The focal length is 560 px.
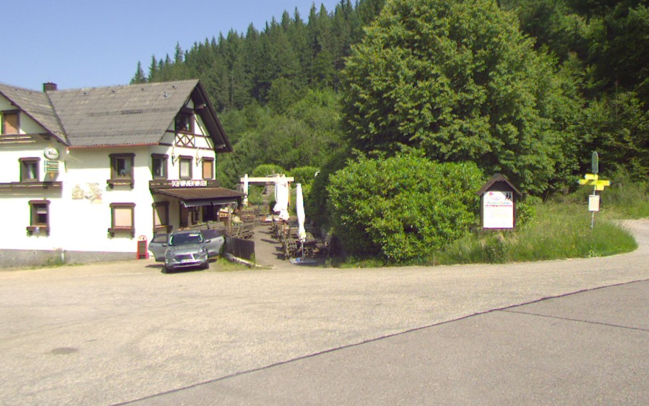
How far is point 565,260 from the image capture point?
15.5 meters

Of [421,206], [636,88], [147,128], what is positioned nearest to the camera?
[421,206]

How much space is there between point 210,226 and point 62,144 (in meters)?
9.34

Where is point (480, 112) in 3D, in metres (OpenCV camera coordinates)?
(7.55, -4.21, 26.83)

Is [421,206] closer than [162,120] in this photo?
Yes

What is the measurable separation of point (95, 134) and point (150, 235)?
6.25m

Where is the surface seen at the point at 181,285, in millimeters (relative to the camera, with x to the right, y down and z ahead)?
(-4614, 2561, 18186)

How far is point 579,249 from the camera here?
16.5 meters

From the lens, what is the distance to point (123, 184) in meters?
30.1

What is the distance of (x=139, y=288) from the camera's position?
18909 millimetres

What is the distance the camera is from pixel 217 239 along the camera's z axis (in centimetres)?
2662

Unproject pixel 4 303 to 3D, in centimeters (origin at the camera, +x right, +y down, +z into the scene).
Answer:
(-1110, 333, 1959)

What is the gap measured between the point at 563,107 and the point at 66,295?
25515mm

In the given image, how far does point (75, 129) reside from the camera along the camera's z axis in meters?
31.5

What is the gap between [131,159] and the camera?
1173 inches

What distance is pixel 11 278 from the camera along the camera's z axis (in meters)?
27.6

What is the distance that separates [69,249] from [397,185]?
21.0 m

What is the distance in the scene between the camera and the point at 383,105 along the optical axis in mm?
23306

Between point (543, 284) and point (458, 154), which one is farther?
point (458, 154)

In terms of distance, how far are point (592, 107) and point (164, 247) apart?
76.9 ft

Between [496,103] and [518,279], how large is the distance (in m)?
14.0

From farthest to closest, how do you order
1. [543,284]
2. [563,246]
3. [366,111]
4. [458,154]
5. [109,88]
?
[109,88] > [366,111] > [458,154] > [563,246] > [543,284]

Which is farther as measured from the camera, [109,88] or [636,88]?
[109,88]
